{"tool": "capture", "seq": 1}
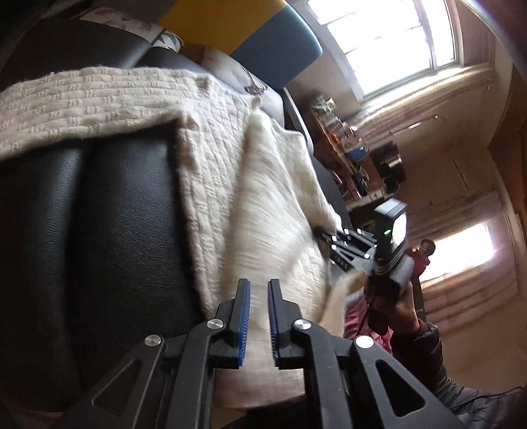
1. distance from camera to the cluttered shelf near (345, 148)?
1.60 m.
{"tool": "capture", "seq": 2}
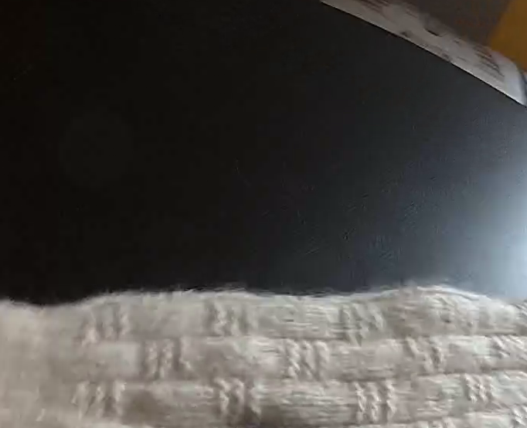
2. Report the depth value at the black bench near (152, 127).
0.23 m.
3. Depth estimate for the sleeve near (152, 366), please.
0.14 m.
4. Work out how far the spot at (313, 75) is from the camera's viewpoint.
0.30 m.
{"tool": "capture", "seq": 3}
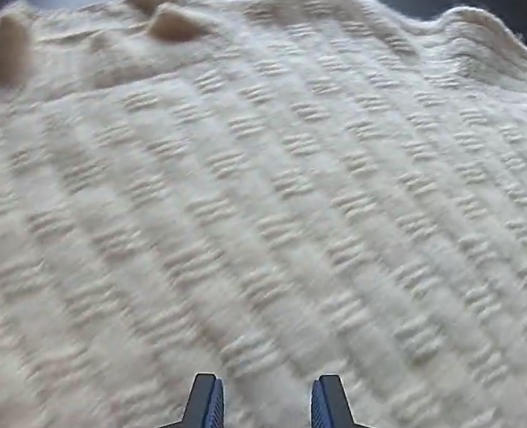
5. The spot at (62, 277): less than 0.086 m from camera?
No.
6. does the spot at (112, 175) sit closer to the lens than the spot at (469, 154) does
Yes.
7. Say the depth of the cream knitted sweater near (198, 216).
0.18 m.
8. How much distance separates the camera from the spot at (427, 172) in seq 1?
2.10 m.
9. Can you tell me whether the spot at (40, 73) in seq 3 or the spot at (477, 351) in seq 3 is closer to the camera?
The spot at (477, 351) in seq 3.
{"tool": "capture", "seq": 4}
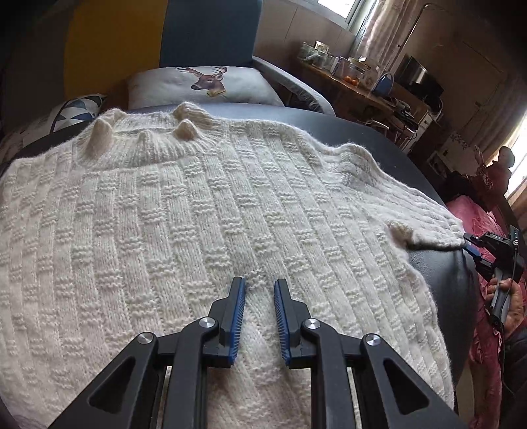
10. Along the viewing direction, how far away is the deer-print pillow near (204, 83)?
0.47 m.
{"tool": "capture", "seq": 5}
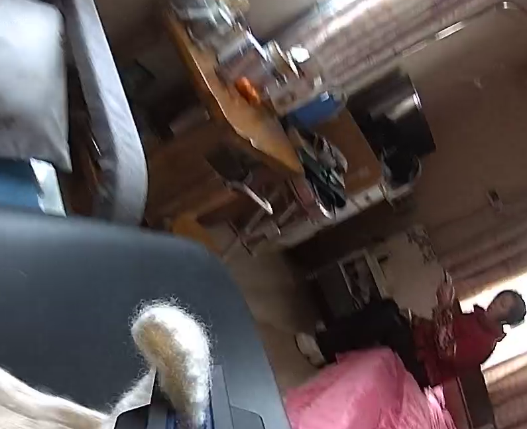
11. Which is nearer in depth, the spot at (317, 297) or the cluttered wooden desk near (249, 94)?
The cluttered wooden desk near (249, 94).
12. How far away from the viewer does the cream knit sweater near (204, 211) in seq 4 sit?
0.14 m.
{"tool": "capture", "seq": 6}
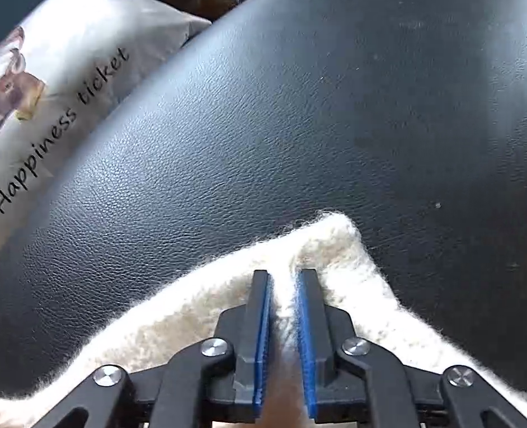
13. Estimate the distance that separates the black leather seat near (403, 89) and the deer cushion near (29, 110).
0.44 m.
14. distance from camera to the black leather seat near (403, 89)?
0.17 m.
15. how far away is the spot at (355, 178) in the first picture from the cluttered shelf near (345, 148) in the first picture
0.32 m.
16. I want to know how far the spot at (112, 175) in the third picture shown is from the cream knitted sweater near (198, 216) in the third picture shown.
0.04 m.
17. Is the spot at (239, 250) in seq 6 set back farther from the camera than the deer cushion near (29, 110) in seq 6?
No.
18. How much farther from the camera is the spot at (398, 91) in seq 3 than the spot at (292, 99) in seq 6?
0.07 m.
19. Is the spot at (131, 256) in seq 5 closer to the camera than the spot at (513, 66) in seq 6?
No.
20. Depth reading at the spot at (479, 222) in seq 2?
0.24 m.
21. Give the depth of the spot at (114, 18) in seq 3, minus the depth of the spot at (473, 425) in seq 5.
-2.01 m.
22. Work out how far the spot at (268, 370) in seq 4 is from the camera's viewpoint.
0.09 m.
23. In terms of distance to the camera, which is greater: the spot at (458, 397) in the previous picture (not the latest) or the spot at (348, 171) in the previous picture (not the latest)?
The spot at (458, 397) in the previous picture (not the latest).
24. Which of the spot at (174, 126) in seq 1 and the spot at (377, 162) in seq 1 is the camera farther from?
The spot at (377, 162) in seq 1.
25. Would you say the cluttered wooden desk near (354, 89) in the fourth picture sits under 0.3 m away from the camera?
No.
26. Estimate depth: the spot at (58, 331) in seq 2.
0.14 m.
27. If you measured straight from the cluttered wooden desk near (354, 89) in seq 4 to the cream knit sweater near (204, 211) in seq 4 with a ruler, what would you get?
1.01 m.
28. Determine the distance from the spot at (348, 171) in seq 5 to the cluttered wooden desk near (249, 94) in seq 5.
0.96 m.
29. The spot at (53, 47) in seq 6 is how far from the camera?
0.38 m.
